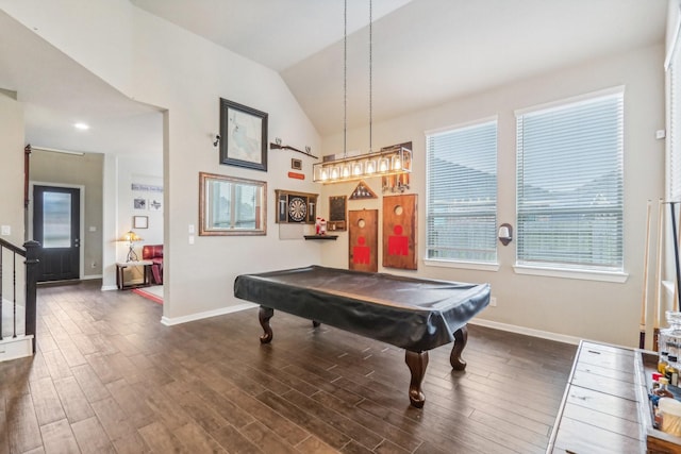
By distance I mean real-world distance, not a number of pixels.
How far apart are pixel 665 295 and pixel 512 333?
4.86 feet

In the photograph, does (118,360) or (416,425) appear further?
(118,360)

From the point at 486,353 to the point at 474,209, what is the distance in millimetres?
1950

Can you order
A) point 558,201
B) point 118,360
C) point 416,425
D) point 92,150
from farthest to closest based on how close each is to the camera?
1. point 92,150
2. point 558,201
3. point 118,360
4. point 416,425

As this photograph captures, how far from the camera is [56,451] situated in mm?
1759

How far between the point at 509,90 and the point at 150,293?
6.93 metres

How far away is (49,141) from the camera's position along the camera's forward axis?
5.81m

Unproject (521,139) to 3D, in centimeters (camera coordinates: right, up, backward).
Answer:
(231, 111, -390)

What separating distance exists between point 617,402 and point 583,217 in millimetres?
2616

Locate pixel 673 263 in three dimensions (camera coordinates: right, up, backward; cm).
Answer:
(291, -32, -268)

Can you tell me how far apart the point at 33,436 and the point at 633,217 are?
208 inches

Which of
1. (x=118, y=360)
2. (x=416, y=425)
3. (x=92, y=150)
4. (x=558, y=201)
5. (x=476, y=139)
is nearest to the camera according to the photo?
(x=416, y=425)

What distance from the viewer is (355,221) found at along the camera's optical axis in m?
5.61

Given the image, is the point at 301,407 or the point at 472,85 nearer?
the point at 301,407

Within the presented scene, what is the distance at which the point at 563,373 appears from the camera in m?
2.73

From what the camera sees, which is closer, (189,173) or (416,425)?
(416,425)

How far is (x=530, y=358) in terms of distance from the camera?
305 cm

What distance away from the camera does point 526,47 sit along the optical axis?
350cm

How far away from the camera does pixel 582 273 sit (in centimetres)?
344

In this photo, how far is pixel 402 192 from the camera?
498 centimetres

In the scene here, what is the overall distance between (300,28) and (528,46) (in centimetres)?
281

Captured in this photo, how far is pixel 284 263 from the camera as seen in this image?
554 cm

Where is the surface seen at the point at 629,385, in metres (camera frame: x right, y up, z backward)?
(1.58, -0.87, -1.68)
